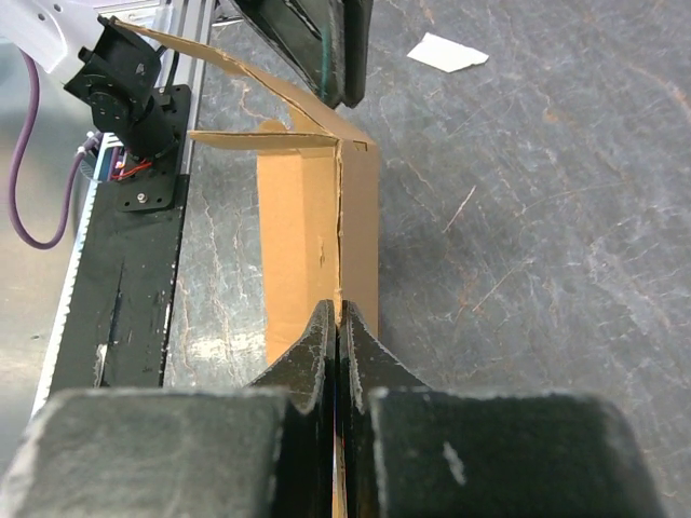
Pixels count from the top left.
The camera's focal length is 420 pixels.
The depth of the spot at (473, 44) exceeds that of the spot at (72, 81) by 15.4 cm.
Seen from the camera, the spot at (607, 450) lies at a depth of 3.1 cm.
The camera's distance to the spot at (109, 247) is greater than its distance to the spot at (421, 501) by 45.1 cm.
Measured from the camera, the spot at (199, 495) is 2.9 cm away.
The z-distance from the camera to the spot at (379, 372) is 8.6 cm.
The distance from the spot at (421, 501) to the spot at (109, 247) is 52.8 cm.
